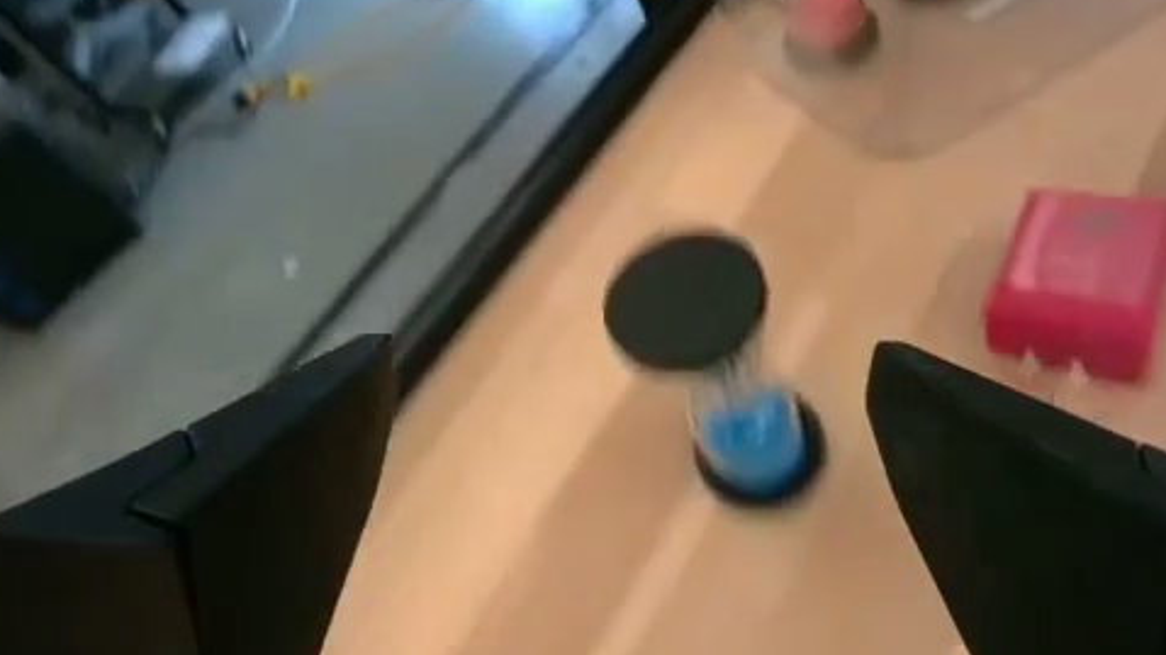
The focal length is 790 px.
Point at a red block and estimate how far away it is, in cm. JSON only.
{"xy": [1079, 286], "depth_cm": 24.6}
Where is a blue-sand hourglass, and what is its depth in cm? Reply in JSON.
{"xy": [685, 303], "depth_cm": 21.6}
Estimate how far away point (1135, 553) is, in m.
0.063
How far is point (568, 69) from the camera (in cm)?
211.8
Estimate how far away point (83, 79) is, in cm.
298.5
